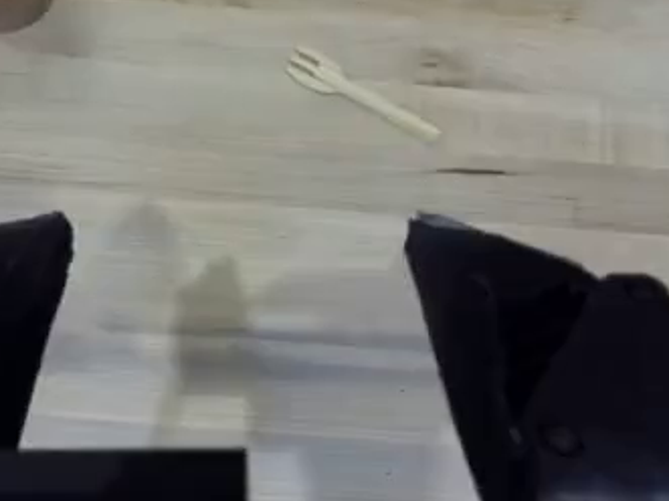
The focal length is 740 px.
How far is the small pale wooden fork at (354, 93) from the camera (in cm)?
50.4
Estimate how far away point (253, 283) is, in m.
0.48
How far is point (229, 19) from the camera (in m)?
0.51
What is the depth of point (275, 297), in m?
0.48
